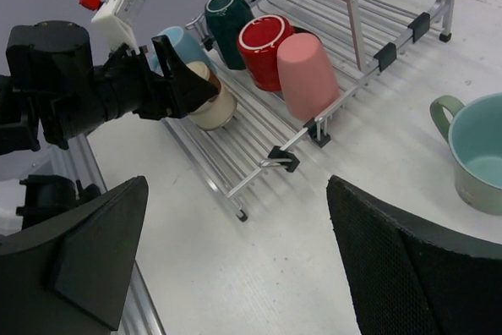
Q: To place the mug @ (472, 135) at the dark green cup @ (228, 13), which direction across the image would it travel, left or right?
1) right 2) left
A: 2
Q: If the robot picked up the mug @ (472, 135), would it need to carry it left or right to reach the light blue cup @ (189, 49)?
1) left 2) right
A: 1
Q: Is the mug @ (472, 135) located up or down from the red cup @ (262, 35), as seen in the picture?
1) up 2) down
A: 2
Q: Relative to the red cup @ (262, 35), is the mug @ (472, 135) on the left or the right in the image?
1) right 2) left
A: 1
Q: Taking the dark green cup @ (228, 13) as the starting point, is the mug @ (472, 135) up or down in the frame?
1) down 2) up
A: 1
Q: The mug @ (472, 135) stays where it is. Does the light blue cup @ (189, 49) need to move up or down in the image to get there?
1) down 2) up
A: 1
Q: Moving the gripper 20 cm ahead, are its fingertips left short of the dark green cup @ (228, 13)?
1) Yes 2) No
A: 1
